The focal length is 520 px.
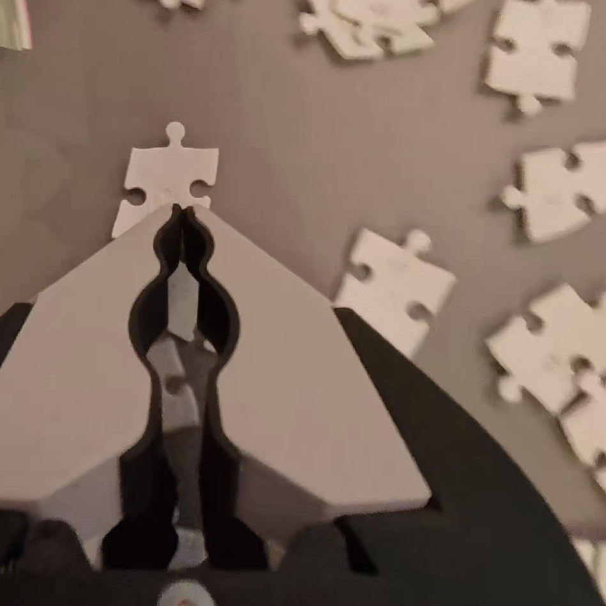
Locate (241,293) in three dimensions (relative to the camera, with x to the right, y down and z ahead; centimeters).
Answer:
(-1.3, -0.2, 9.9)

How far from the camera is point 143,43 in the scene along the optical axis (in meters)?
0.151

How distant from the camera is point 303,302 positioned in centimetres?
9.9

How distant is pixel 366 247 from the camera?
15.7cm

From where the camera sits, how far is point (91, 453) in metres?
0.066

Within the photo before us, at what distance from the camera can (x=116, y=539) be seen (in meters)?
0.140

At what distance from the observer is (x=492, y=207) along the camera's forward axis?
0.167 meters

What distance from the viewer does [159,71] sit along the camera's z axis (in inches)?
5.95

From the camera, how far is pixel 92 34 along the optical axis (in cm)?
14.8

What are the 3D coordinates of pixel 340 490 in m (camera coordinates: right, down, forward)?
(0.003, 0.023, 0.070)

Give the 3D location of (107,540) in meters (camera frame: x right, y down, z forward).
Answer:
(-0.055, 0.065, 0.140)

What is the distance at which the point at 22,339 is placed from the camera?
79mm
